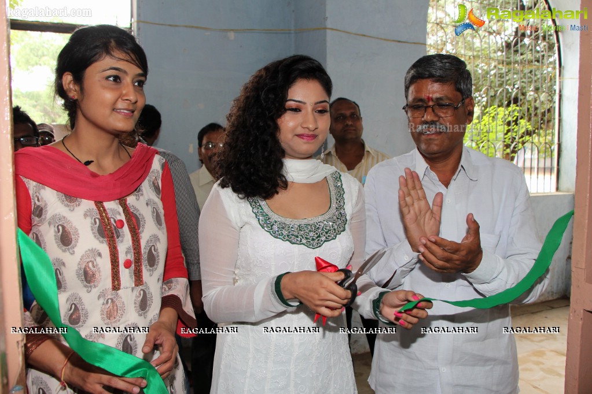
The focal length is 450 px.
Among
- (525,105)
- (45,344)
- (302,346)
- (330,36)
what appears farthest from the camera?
(525,105)

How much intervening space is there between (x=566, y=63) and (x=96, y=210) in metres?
6.46

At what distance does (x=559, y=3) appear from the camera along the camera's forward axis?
573 cm

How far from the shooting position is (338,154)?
4.05 meters

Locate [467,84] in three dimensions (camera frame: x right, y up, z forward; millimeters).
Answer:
(694, 457, 1834)

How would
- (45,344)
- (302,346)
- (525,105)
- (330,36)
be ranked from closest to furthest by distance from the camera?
(45,344) → (302,346) → (330,36) → (525,105)

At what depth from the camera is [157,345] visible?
1.50 metres

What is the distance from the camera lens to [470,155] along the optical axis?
1.88 meters

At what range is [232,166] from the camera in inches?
67.1

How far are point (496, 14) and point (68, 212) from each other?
571 cm

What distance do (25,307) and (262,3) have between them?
13.7 feet

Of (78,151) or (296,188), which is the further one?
(296,188)

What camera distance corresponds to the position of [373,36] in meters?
4.59

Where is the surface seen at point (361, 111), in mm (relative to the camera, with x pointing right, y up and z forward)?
(659, 860, 4578)

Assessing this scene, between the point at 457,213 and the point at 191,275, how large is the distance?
4.94 feet

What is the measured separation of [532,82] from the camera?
19.3 feet

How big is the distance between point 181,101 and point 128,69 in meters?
3.06

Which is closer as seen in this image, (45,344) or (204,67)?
(45,344)

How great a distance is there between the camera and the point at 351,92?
14.7ft

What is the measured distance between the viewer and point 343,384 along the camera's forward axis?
1675 millimetres

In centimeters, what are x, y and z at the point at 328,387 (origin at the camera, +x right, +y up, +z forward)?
(12, -69, 163)

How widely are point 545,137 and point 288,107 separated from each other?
555 cm
